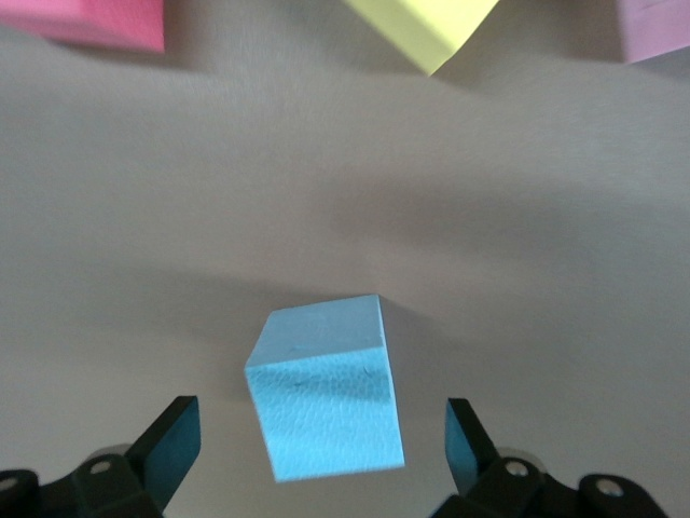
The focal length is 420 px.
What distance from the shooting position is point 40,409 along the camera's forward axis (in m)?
0.258

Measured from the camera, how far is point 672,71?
19.2 centimetres

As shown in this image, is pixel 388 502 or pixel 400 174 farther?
pixel 388 502

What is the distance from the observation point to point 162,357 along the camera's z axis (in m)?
0.245

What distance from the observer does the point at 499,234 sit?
0.710 feet

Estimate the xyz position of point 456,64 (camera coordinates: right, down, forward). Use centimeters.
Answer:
(5.1, -9.3, 19.4)

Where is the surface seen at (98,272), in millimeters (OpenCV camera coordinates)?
(-139, 5, 231)

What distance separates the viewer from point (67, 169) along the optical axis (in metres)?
0.215

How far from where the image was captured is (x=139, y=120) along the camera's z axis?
0.206 meters

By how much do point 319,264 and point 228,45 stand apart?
11.5 centimetres

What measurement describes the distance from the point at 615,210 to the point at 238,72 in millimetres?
199

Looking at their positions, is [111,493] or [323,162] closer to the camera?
[111,493]

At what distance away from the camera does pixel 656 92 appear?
0.195 m

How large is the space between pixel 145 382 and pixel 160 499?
0.143 metres

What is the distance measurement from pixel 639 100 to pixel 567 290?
0.098 meters

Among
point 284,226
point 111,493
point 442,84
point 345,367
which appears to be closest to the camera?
point 111,493

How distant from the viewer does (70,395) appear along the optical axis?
0.255 metres

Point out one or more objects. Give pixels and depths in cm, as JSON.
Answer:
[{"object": "blue cube", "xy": [323, 400], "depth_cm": 17.7}]
